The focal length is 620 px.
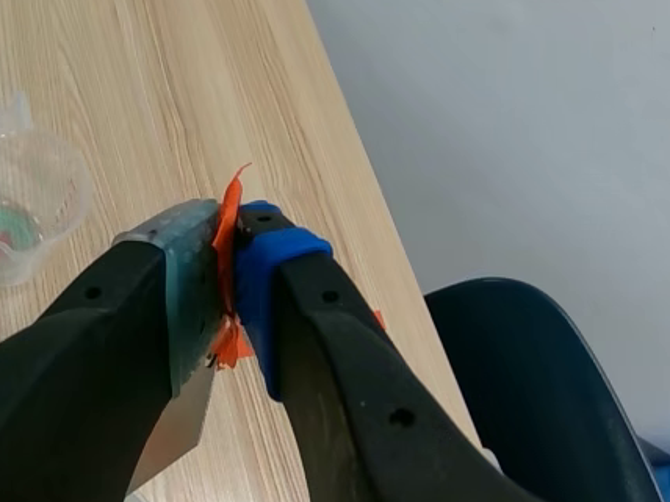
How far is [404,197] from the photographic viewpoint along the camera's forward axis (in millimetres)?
1268

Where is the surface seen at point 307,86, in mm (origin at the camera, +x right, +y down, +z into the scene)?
(-31, -186, 683)

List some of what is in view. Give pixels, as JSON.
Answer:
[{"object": "strip", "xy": [180, 423]}, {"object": "orange tag", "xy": [230, 218]}]

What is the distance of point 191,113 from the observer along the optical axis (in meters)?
0.577

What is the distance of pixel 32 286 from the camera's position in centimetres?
42.9

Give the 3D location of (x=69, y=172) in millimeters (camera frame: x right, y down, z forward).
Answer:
(-181, -53, 403)

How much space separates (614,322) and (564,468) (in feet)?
3.116

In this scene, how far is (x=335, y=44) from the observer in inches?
39.65

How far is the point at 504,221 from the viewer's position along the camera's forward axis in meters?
1.257

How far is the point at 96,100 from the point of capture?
1.714 ft

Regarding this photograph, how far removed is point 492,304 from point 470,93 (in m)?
0.504

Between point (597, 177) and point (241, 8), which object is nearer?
point (241, 8)

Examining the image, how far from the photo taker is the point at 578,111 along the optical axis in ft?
3.337

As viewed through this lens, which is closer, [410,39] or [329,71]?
[329,71]

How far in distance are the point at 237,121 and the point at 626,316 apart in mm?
1138

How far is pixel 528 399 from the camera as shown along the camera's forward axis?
0.621m

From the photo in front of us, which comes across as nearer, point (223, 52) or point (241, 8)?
point (223, 52)

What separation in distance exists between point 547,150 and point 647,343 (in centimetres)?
65.3
